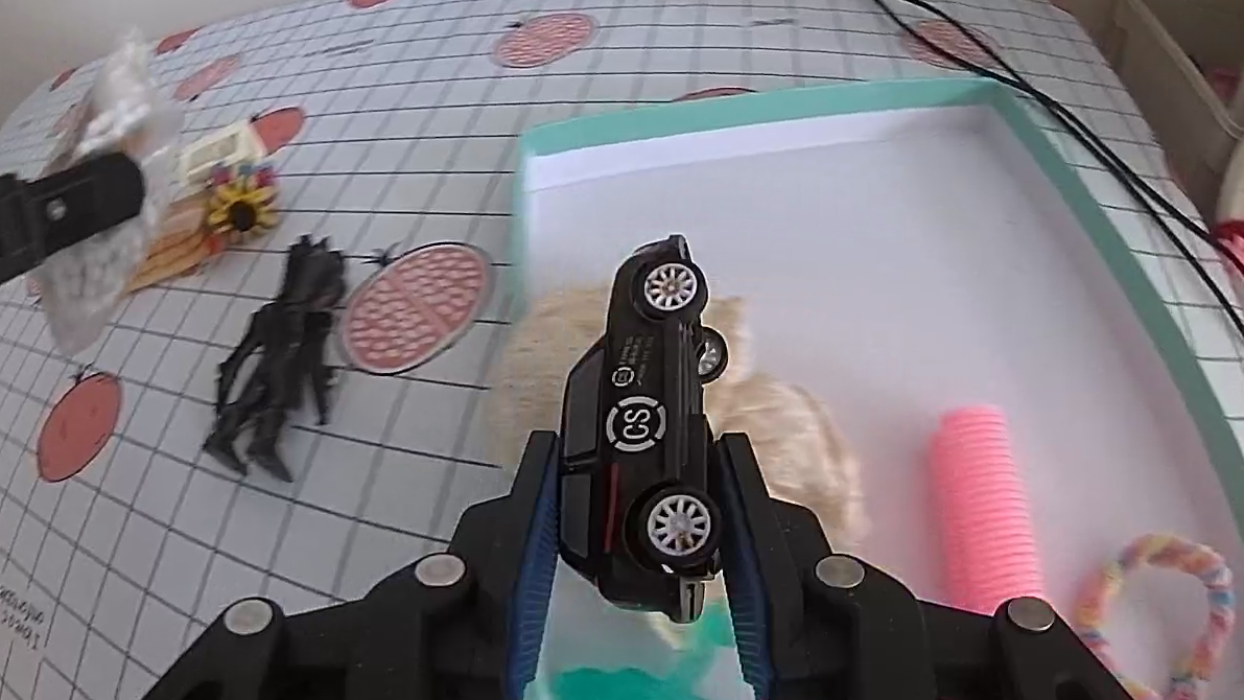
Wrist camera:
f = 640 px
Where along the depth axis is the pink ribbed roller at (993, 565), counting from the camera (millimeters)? 136 mm
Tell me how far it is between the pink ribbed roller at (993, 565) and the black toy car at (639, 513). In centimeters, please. 10.8 cm
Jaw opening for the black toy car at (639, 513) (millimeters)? 26 mm
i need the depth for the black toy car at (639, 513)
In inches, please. 3.8 in
